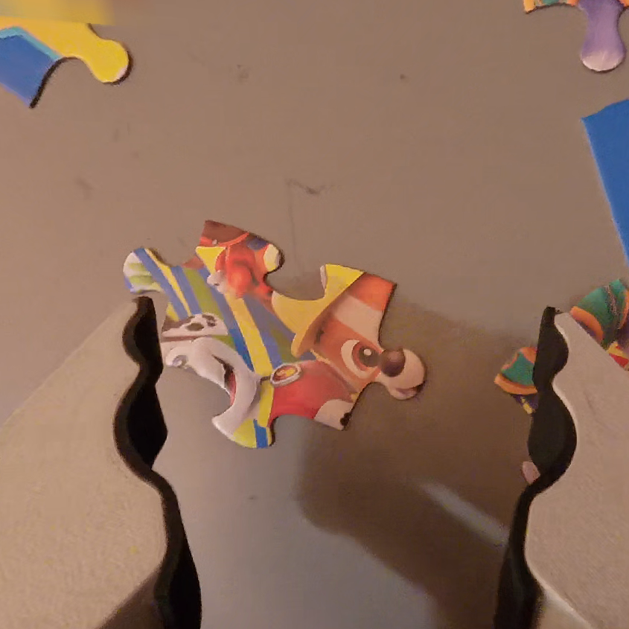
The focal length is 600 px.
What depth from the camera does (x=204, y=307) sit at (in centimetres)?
17.6

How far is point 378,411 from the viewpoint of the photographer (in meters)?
0.165

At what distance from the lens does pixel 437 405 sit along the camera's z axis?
0.163 meters

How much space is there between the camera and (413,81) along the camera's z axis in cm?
17.7

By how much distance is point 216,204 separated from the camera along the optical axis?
0.590 ft

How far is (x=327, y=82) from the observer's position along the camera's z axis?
18.0 cm
